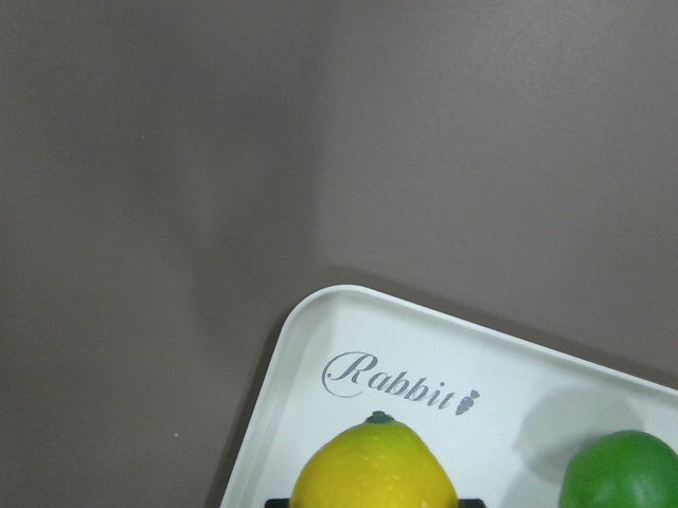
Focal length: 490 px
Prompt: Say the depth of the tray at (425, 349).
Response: From the viewpoint of this photo, the tray at (425, 349) is 11 inches away.

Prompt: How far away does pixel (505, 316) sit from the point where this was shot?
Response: The range from the camera to pixel (505, 316) is 11 inches.

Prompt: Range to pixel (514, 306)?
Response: From where the picture was taken, pixel (514, 306) is about 11 inches away.

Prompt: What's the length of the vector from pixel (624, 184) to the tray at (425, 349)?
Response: distance from pixel (624, 184) to the tray at (425, 349) is roughly 6 inches

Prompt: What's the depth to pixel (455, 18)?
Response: The depth of pixel (455, 18) is 10 inches.

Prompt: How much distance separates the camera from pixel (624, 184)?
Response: In camera coordinates, pixel (624, 184) has a depth of 11 inches.

